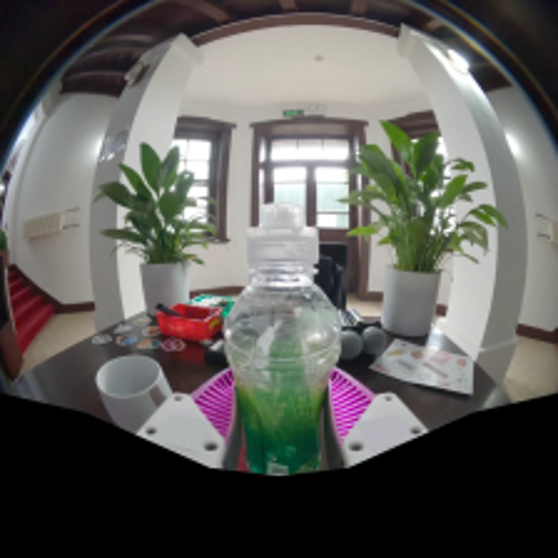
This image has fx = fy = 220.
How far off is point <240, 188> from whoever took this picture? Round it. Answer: 127 inches
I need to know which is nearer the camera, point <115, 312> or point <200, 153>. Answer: Point <115, 312>
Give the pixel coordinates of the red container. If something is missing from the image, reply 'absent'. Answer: <190, 320>
